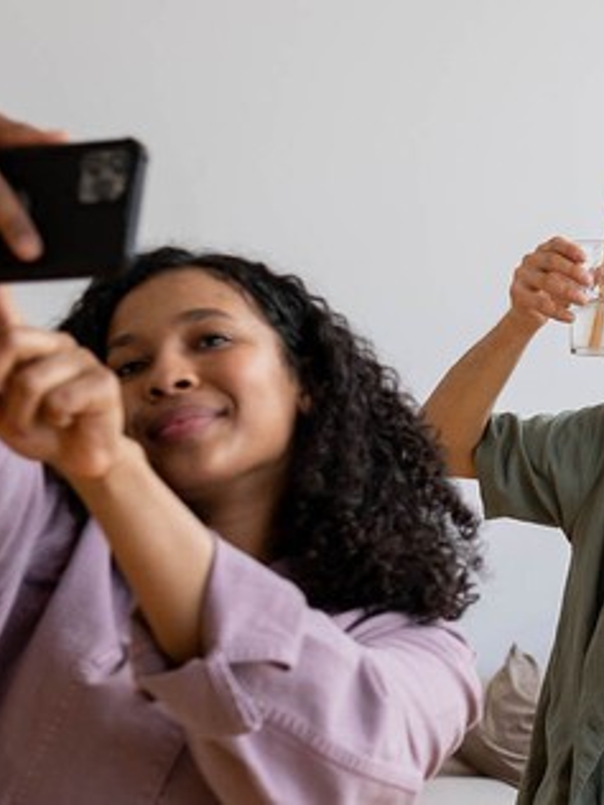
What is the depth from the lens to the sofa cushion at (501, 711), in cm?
340.0
